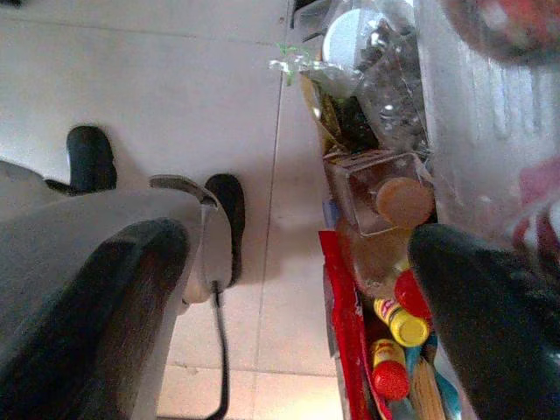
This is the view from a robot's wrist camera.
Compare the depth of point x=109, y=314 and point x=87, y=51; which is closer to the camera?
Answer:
That would be point x=109, y=314.
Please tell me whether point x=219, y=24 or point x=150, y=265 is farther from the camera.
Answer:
Point x=219, y=24 is farther.
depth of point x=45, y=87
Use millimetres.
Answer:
585 millimetres.
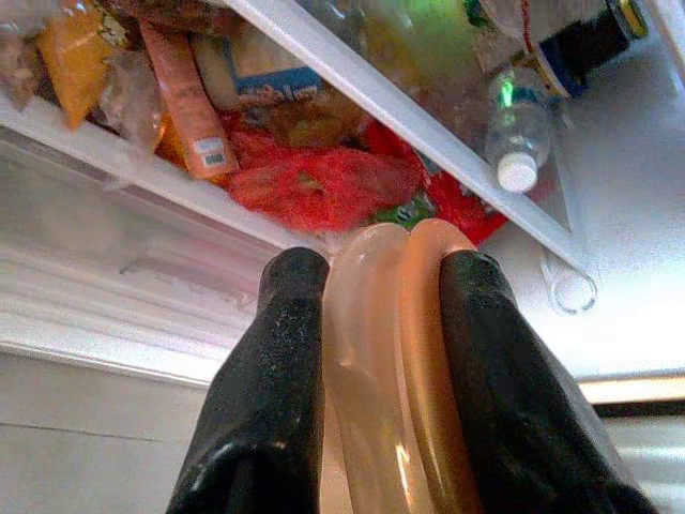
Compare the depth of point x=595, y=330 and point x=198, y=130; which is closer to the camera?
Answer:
That would be point x=198, y=130.
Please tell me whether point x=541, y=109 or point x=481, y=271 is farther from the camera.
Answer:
Point x=541, y=109 is farther.
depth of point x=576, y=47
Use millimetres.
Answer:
484 millimetres.
